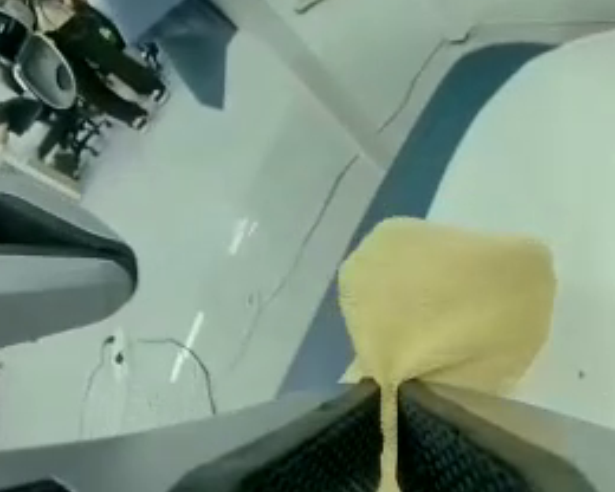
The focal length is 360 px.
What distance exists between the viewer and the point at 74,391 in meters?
1.501

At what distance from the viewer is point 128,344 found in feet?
4.326

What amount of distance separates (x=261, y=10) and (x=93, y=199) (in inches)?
101.09

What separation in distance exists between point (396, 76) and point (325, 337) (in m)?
0.953

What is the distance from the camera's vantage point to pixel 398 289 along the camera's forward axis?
0.379ft

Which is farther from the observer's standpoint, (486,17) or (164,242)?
(164,242)

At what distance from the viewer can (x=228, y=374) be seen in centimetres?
94.1

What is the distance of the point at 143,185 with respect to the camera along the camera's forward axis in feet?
6.292

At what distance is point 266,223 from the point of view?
1087mm

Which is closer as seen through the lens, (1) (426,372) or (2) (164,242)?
(1) (426,372)

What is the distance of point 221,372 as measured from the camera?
0.963 meters

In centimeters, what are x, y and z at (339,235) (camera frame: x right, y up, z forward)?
(7.8, 2.6, 88.6)

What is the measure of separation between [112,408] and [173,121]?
5.131ft

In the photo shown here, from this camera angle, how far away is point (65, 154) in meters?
3.169

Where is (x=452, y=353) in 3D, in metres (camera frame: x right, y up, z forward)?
(0.046, -0.037, 0.109)

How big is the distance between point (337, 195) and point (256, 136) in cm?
56.2

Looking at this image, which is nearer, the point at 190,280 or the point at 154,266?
the point at 190,280

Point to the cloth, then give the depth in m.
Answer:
(441,301), 0.113 m
